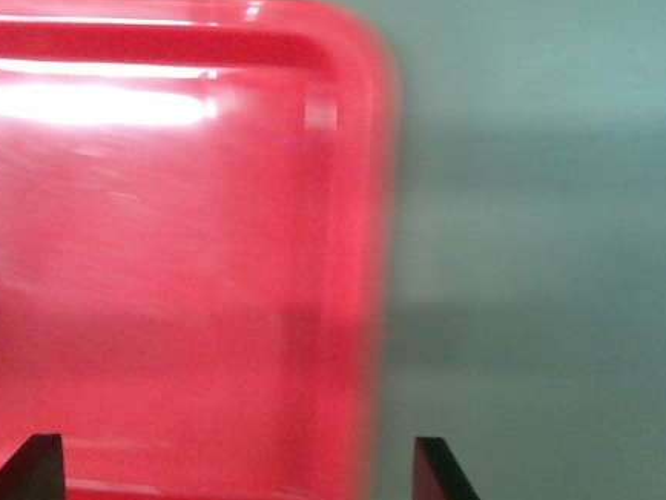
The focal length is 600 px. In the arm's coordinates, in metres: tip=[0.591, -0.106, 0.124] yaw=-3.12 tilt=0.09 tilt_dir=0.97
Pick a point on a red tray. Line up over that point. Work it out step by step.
Red tray: pixel (86, 101)
Going straight down, the gripper lands at: (269, 332)
Error right in the image ≈ -0.082 m
Error up in the image ≈ 0.112 m
Image right, in the arm's axes = (cos(yaw), sin(yaw)) = (cos(-3.12), sin(-3.12)) = (-1.000, -0.022)
Image up, in the arm's axes = (-sin(yaw), cos(yaw)) = (0.022, -1.000)
Move = error right × image right + error up × image up = -0.082 × (-1.000, -0.022) + 0.112 × (0.022, -1.000) = (0.084, -0.110) m
Goal = tip + move = (0.591, -0.106) + (0.084, -0.110) = (0.675, -0.216) m
Length of the move = √(0.084² + (-0.110)²) = 0.138 m
Lined up to begin with (within 0.02 m)? 0.138 ≥ 0.02, so no
